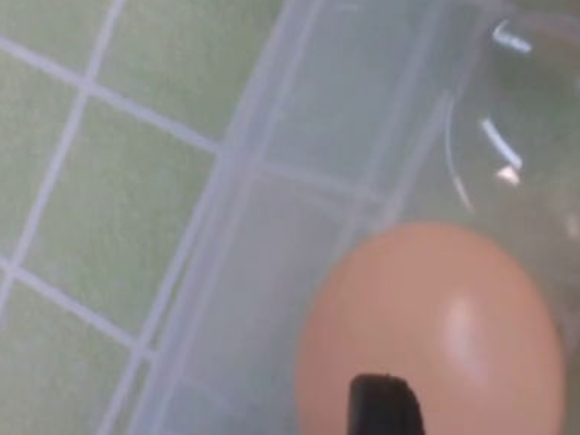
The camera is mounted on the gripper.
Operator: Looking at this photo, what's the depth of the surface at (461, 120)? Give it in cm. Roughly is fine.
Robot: Maybe 17 cm.
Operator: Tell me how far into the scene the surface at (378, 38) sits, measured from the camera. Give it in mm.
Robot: I'd say 181 mm.
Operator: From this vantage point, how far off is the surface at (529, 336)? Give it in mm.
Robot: Close to 141 mm.
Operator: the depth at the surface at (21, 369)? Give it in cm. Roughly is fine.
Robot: About 21 cm from the camera.
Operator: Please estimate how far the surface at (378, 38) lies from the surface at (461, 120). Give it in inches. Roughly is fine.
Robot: Just about 1 in.
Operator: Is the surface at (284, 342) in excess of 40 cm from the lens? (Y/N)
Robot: N
